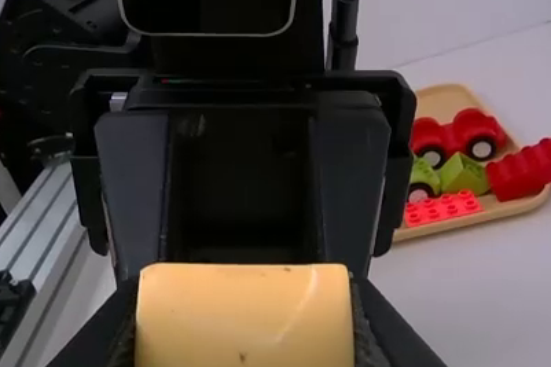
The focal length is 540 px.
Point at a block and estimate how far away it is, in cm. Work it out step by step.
Position in the image: (462, 172)
Edges: (439, 172), (485, 174)
Span in pixels = √((485 − 439)² + (174 − 172)²) = 46 px
Physical span ≈ 3.9 cm
Depth = focal length × physical span / span in pixels = 540 × 3.9 / 46 = 45.8 cm
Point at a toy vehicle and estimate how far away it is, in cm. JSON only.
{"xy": [474, 135], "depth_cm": 51.8}
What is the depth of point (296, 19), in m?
0.157
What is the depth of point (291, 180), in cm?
15.4
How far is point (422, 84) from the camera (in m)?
0.720
